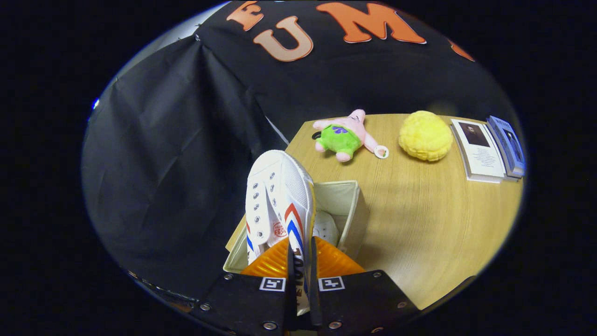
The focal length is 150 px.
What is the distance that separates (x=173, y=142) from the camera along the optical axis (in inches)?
23.14

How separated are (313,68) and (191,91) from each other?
68.8cm

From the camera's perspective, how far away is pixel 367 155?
1.547 ft

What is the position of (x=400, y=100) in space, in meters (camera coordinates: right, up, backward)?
(0.434, 0.373, -0.497)

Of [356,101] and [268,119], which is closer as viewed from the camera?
[356,101]

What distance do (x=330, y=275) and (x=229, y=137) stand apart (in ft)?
3.17

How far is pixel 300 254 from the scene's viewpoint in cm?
10.8

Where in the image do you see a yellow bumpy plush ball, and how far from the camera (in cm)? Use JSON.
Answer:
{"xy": [425, 135], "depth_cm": 28.7}

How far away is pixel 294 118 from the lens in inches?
37.36

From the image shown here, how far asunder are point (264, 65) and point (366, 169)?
0.81m

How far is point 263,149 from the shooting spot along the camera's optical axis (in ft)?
3.42

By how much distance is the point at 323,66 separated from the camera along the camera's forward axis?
1.735ft

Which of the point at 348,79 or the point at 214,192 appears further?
the point at 214,192

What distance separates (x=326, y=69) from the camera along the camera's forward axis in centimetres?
54.4

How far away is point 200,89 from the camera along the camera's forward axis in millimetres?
602

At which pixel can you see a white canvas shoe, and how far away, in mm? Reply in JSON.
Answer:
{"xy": [277, 196], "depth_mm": 148}

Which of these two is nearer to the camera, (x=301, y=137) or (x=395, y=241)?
(x=395, y=241)

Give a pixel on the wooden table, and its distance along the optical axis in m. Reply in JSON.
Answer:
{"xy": [429, 219], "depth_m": 0.248}

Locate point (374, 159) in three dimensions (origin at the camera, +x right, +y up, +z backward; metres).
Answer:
(0.230, 0.054, -0.449)

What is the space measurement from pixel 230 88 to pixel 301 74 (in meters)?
0.46

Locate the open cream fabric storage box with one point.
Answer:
(357, 210)
